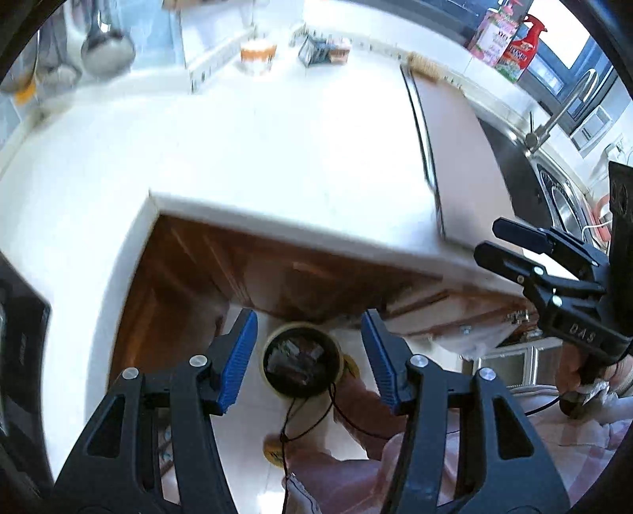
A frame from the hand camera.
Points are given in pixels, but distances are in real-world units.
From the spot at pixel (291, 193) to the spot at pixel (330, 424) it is 91 centimeters.
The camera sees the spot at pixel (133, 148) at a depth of 22 centimeters.
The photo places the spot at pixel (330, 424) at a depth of 77 centimeters.
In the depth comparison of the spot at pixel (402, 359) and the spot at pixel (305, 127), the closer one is the spot at pixel (402, 359).
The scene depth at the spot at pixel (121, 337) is 21 centimeters.
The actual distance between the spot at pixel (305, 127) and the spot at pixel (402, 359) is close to 27 centimeters.
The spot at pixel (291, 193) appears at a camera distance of 22 centimeters.
